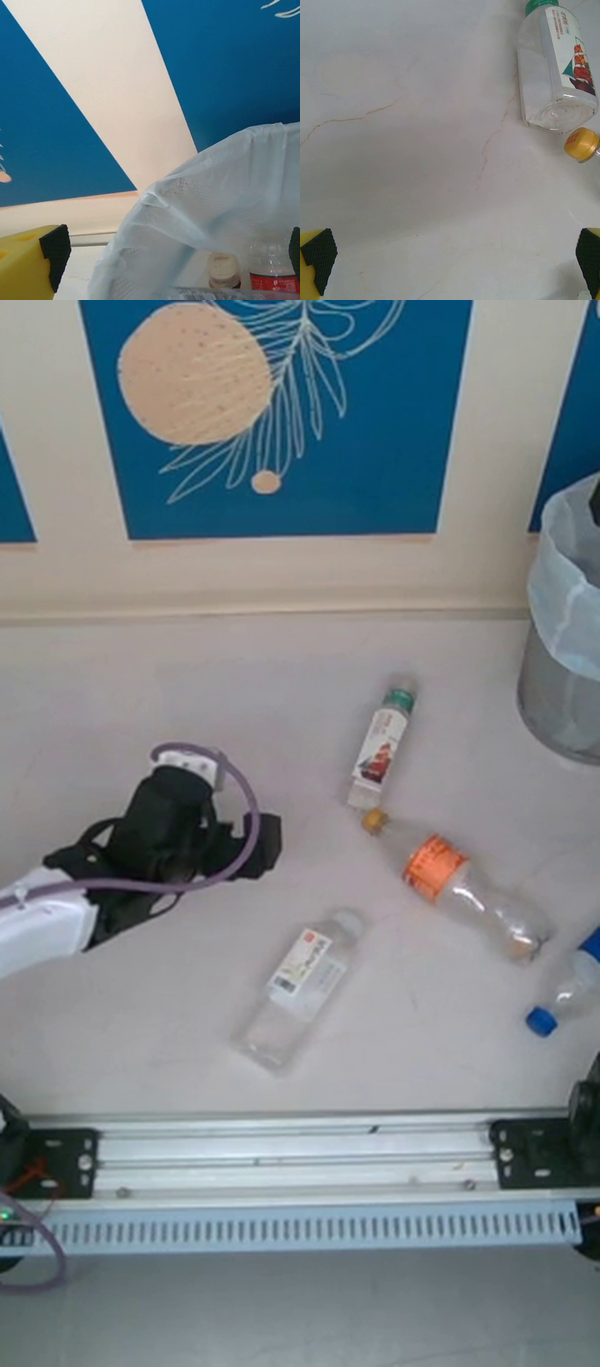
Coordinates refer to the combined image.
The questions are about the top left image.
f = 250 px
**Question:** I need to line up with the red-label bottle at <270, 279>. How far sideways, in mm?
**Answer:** right 101 millimetres

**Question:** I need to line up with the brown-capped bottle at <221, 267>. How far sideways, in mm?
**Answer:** right 47 millimetres

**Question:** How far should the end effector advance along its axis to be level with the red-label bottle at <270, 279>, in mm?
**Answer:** 107 millimetres

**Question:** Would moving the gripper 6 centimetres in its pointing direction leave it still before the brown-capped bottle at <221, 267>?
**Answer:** yes

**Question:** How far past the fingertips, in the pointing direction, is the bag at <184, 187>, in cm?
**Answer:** 10.8 centimetres

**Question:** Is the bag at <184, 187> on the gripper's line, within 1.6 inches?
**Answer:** no

